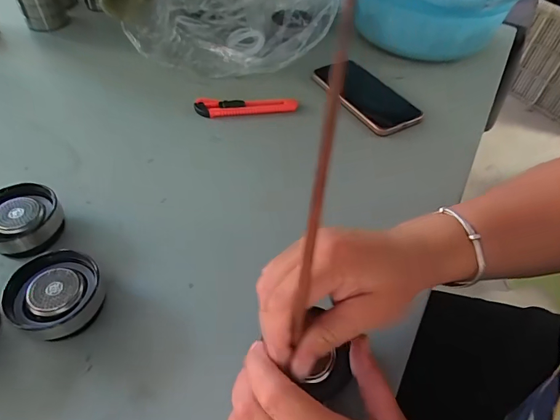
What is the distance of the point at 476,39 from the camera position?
0.566 metres

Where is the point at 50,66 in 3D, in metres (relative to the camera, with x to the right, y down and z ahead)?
(-0.344, -0.215, 0.561)

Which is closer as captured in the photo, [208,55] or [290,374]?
[290,374]

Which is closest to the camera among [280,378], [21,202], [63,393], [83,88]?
[280,378]

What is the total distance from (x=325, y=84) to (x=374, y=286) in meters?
0.392

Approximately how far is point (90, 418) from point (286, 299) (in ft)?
0.554

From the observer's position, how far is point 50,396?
0.268 m

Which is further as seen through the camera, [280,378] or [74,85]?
[74,85]

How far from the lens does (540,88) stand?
1714 mm

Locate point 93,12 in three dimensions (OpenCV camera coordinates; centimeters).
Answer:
(-34.5, -36.6, 69.1)

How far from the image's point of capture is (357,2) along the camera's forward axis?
1.901ft

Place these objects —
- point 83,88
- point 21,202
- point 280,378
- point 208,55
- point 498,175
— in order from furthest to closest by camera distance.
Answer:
point 498,175
point 208,55
point 83,88
point 21,202
point 280,378

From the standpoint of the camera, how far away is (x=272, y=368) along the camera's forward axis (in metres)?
0.219

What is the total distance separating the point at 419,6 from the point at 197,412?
21.72 inches

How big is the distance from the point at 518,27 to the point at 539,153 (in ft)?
3.757

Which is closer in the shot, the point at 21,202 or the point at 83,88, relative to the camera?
the point at 21,202

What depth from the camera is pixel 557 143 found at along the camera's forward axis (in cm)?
163.9

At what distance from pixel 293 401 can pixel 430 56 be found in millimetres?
562

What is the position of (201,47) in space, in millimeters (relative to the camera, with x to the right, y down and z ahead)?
(-127, -263, 604)

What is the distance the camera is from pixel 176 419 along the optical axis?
0.888 ft

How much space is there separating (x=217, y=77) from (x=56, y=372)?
1.406 ft

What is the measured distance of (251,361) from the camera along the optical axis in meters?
0.230

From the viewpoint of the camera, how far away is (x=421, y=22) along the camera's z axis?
529 millimetres
